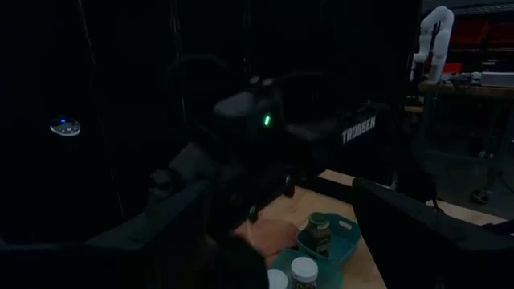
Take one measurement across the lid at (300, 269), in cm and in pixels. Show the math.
Physical size ≈ 4.3 cm
Endpoints: (291, 269), (317, 269)
Apparent size = 317 - 291 = 26 px
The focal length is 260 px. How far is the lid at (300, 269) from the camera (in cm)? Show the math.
Distance = focal length · physical size / apparent size = 260 · 4.3 / 26 = 43.0 cm
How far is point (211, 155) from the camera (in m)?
0.256
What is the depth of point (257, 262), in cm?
21.6
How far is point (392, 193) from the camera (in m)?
0.089
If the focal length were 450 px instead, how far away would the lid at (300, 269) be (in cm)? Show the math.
Distance = focal length · physical size / apparent size = 450 · 4.3 / 26 = 74.4 cm
